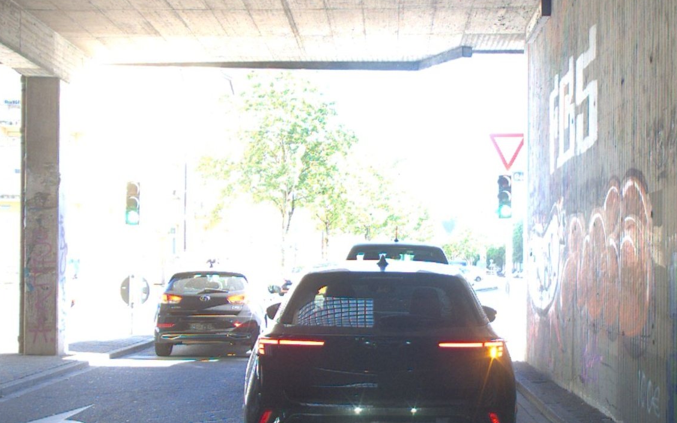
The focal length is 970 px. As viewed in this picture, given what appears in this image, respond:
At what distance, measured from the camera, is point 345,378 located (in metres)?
5.82

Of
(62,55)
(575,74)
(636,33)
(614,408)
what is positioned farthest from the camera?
(62,55)

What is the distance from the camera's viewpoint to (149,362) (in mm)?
15183

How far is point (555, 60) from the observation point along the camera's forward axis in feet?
41.1

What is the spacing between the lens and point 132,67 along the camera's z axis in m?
17.2

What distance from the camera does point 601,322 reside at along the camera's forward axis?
982cm

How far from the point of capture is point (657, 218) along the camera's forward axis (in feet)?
25.4

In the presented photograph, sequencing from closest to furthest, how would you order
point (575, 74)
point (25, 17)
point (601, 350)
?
point (601, 350), point (575, 74), point (25, 17)

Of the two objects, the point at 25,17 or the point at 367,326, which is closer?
the point at 367,326

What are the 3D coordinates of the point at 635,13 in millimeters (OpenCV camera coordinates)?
(2653, -1688, 8562)

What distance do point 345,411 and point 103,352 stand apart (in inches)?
428

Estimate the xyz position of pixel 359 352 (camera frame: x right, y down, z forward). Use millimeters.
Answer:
(126, 796, 5740)

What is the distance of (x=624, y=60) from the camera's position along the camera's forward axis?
29.3 feet

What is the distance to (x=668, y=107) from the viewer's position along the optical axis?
7.46 m

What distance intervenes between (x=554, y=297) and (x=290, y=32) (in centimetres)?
562

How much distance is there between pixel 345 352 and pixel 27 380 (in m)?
7.47

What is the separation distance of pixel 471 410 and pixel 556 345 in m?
6.91

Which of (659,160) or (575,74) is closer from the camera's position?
(659,160)

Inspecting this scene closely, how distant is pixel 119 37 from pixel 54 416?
23.2 feet

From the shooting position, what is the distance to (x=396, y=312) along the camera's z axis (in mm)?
5828

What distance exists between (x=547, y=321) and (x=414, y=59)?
565 cm

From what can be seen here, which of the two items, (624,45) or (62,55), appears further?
(62,55)

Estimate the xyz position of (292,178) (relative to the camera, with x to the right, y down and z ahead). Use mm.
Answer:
(-2427, -1712, 53109)
